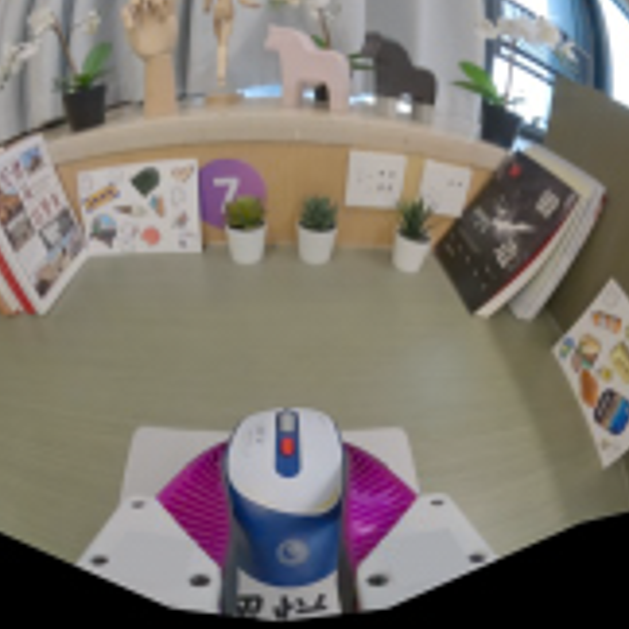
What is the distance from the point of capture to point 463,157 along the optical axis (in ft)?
1.52

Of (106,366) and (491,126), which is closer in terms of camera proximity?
(106,366)

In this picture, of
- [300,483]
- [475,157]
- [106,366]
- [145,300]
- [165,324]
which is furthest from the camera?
[475,157]

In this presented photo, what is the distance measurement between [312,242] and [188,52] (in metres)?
0.57

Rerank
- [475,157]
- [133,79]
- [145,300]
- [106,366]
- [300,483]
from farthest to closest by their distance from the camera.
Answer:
[133,79] → [475,157] → [145,300] → [106,366] → [300,483]

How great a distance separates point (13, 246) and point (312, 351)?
0.42 m

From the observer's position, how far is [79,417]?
0.28 meters

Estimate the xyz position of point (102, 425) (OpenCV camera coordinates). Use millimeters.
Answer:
(-206, 111, 275)

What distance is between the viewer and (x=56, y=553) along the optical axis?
0.16m

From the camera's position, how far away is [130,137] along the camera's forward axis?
0.40 meters

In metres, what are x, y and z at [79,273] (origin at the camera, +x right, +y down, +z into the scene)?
(-0.377, -0.067, 0.452)

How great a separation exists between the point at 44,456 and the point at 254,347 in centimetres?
26.5

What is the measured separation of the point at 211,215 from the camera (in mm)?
497

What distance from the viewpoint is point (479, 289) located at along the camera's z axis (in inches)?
17.88

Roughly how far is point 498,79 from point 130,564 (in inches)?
51.58

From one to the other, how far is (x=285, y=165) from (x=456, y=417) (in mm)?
399

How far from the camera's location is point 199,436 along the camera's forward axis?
0.935 ft

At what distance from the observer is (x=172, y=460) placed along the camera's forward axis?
26.2 cm

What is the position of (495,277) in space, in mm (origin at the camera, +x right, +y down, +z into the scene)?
(259, -51, 433)

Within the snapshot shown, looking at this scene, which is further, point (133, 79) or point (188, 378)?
point (133, 79)

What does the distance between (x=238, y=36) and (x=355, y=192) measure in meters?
0.52

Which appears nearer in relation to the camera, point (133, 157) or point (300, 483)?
point (300, 483)

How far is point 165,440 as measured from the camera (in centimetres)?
27.5
